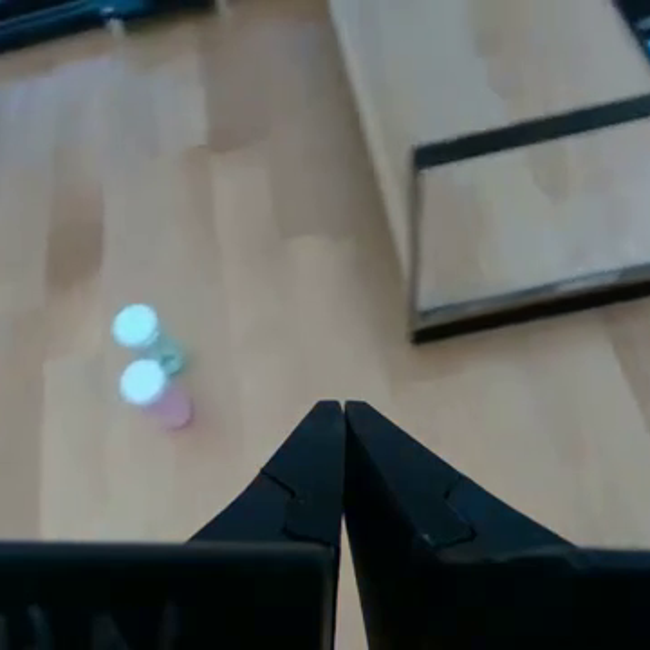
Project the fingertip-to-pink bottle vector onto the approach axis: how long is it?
Approx. 8 inches.
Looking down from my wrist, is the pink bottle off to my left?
Yes.
